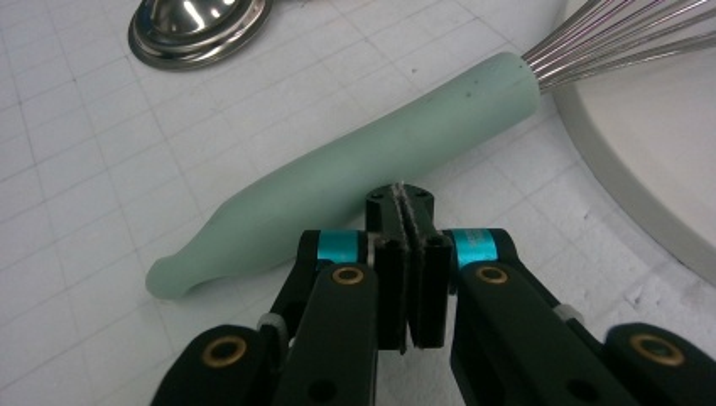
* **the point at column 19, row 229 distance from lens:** 0.13 meters
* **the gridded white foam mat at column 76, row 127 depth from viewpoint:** 0.15 meters
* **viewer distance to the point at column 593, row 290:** 0.11 meters
